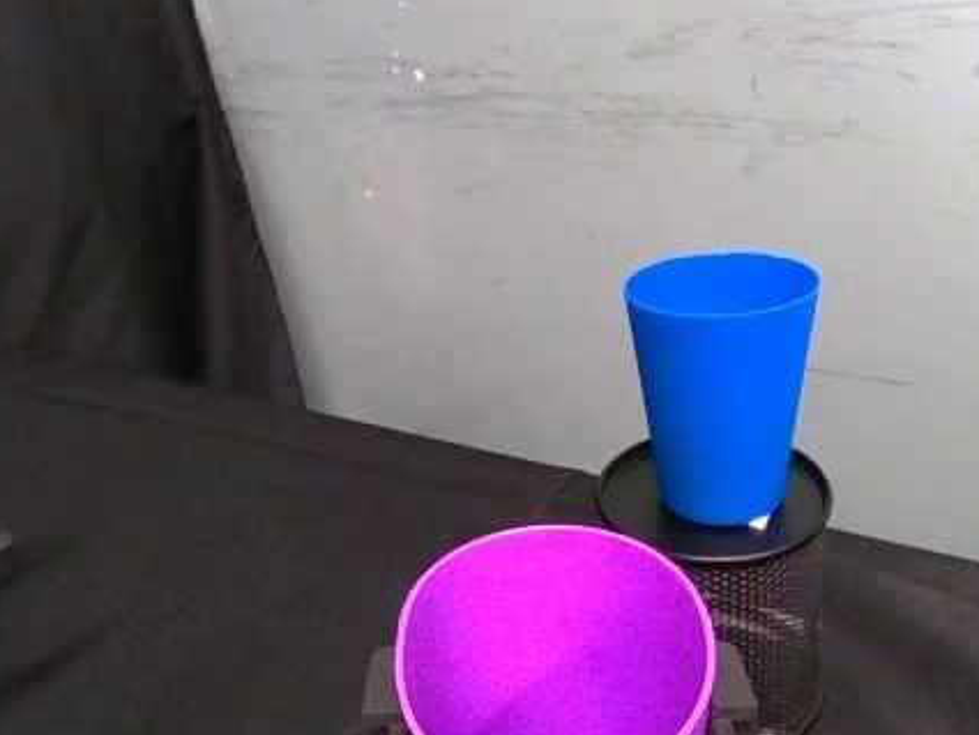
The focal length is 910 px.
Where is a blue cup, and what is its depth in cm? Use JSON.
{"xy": [717, 319], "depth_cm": 27.3}
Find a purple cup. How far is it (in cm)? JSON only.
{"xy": [553, 657], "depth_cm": 17.5}
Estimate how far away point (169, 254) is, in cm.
92.4
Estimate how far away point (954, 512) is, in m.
0.702
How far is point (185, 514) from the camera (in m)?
0.542
